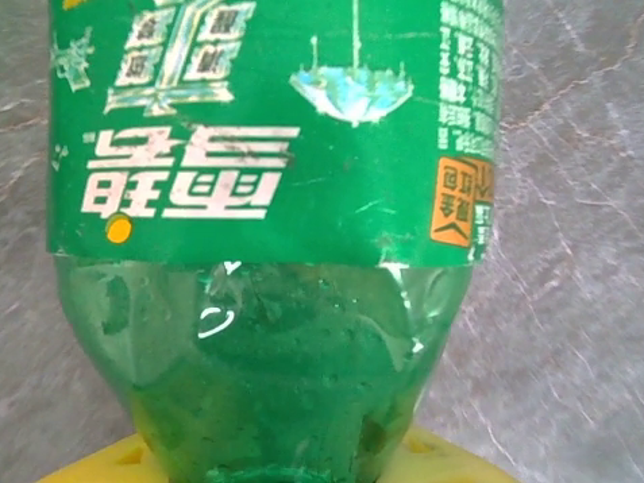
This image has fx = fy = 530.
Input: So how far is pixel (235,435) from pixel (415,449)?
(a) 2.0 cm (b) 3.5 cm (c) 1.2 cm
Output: b
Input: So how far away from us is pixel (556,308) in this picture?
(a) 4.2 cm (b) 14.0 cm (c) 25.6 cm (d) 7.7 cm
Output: b
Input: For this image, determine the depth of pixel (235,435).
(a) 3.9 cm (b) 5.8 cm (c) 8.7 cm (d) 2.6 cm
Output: b
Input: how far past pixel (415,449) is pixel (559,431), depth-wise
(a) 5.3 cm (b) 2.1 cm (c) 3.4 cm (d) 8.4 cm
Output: a
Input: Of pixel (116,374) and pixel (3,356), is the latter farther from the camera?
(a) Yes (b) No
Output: a
